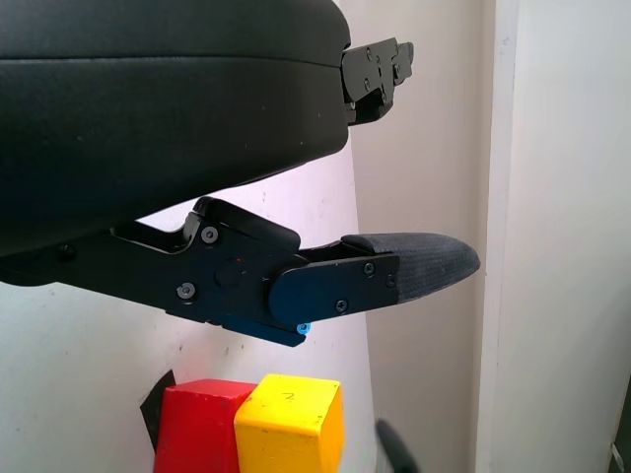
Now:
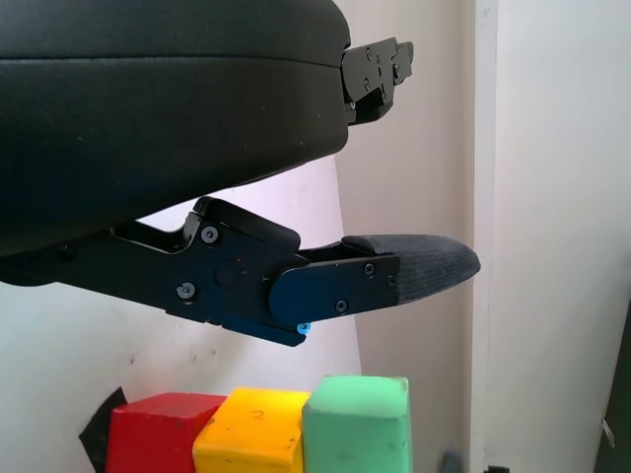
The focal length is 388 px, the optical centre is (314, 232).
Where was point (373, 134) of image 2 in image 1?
[388, 156]
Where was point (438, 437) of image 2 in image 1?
[445, 452]
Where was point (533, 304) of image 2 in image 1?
[541, 324]
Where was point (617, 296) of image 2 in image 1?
[625, 318]
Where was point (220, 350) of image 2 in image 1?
[246, 345]
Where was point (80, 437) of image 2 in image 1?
[140, 407]
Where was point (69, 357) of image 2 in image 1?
[135, 338]
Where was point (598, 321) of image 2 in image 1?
[606, 343]
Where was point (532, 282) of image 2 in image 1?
[540, 301]
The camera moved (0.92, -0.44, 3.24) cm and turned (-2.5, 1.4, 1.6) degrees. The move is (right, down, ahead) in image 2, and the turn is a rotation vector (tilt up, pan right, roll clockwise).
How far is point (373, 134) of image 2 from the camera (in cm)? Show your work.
Match in image 1: (388, 156)
Lens distortion: small
Corrected for the turn = (388, 156) rotated by (2.5, -1.4, -1.6) degrees = (376, 137)
Disparity in x = 376 - 373 = 3 px, too small to triangulate
Depth ~ 52.0 cm
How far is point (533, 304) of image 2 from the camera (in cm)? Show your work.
Match in image 1: (541, 324)
Lens distortion: small
Corrected for the turn = (541, 324) rotated by (2.5, -1.4, -1.6) degrees = (529, 299)
Disparity in y = 299 - 304 = -5 px, too small to triangulate
Depth ~ 72.4 cm
